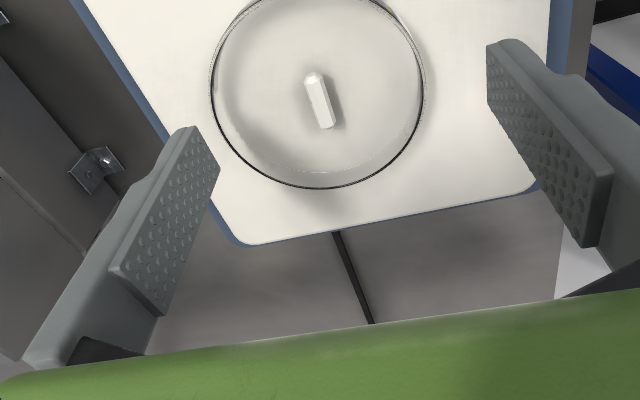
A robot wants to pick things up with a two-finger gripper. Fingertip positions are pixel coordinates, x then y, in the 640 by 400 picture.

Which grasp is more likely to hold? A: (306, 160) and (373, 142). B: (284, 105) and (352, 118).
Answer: B

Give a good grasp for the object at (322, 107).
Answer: [[285, 105], [356, 88]]

